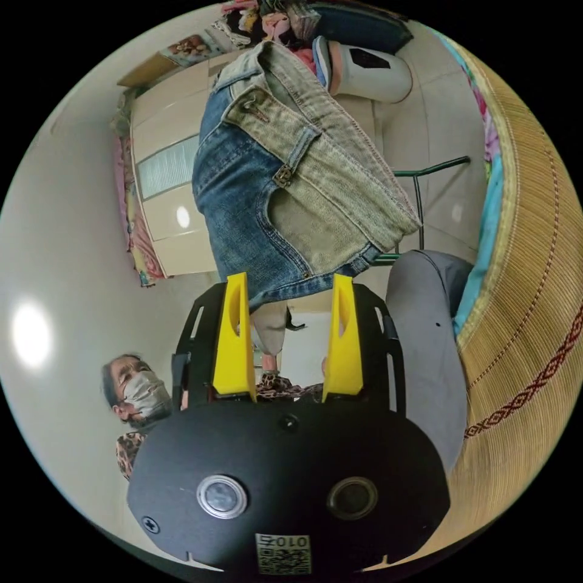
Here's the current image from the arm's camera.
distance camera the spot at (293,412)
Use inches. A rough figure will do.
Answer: Approximately 2 in.
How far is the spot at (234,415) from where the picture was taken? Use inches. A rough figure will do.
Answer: It's roughly 2 in from the lens.
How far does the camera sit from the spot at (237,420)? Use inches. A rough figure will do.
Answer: About 2 in.
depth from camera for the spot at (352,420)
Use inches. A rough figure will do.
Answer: Around 2 in.
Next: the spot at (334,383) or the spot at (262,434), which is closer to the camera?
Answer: Looks like the spot at (262,434).
